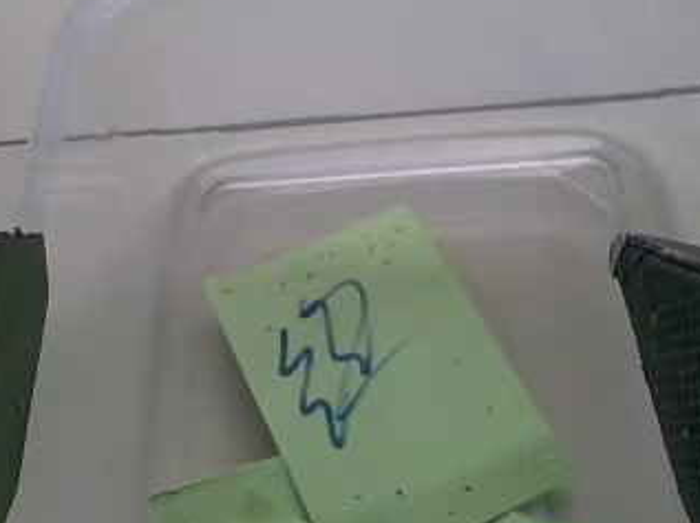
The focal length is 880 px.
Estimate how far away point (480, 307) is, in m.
0.19
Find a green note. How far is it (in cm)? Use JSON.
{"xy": [383, 385], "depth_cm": 17.7}
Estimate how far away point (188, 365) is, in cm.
19.8
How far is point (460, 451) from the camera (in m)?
0.17
